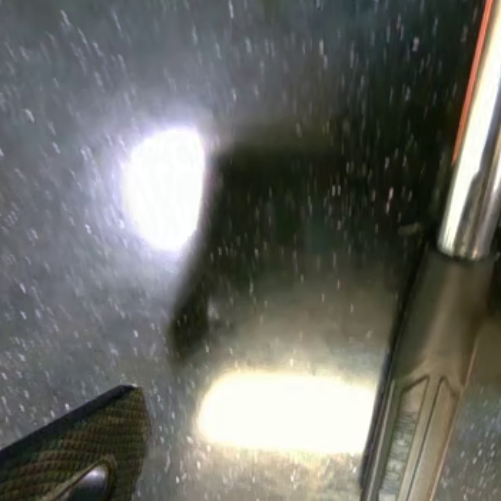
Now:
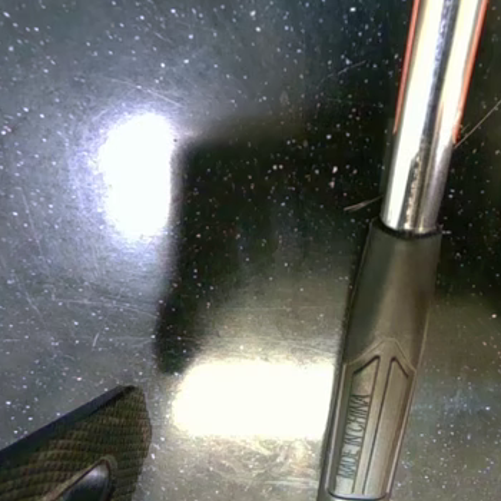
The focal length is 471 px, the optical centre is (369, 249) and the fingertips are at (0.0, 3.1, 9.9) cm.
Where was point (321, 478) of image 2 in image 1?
[362, 493]
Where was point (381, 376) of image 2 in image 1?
[430, 395]
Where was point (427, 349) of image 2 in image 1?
[473, 370]
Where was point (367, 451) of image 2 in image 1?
[411, 468]
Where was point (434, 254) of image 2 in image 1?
[486, 279]
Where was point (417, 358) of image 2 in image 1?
[464, 379]
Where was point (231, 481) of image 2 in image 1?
[272, 492]
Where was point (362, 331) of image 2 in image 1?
[413, 350]
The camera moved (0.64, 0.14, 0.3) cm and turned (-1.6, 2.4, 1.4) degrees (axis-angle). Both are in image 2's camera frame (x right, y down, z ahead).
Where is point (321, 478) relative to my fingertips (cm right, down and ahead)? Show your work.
Same point in image 1: (362, 493)
Lens distortion: small
Corrected for the turn = (362, 493) rotated by (1.6, -2.4, -1.4) degrees = (348, 477)
Shift in x = 348 − 321 = 27 px
Pixels from centre = 348 − 369 = -21 px
Depth = (focal length × move right − pixels from centre × move ahead) ÷ shift = (471 × 0.64 − (-21) × 0.3) ÷ 27 = (301.44 − (-6.3)) ÷ 27 = 307.74 ÷ 27 = 11.4 cm
Right of the camera = (x − centre x) × depth ÷ focal length = (321 − 369) × 11.4 ÷ 471 = -1.2 cm
Down from the camera = (y − centre y) × depth ÷ focal length = (478 − 249) × 11.4 ÷ 471 = 5.5 cm
Offset = (right, down, depth) − fingertips = (-1.2, 5.5, 11.4) − (0.0, 3.1, 9.9) = (-1.2, 2.4, 1.5) cm
Between the fingers? no
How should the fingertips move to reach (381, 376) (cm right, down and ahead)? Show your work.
Same point in image 1: (430, 395)
Lens distortion: small
Corrected for the turn = (430, 395) rotated by (1.6, -2.4, -1.4) degrees = (413, 379)
Shift in x = 413 − 381 = 32 px
Pixels from centre = 413 − 369 = 44 px
Depth = (focal length × move right − pixels from centre × move ahead) ÷ shift = (471 × 0.64 − 44 × 0.3) ÷ 32 = (301.44 − 13.2) ÷ 32 = 288.24 ÷ 32 = 9.0 cm
Right of the camera = (x − centre x) × depth ÷ focal length = (381 − 369) × 9.0 ÷ 471 = 0.2 cm
Down from the camera = (y − centre y) × depth ÷ focal length = (376 − 249) × 9.0 ÷ 471 = 2.4 cm
Offset = (right, down, depth) − fingertips = (0.2, 2.4, 9.0) − (0.0, 3.1, 9.9) = (0.2, -0.7, -0.9) cm
Between the fingers? yes
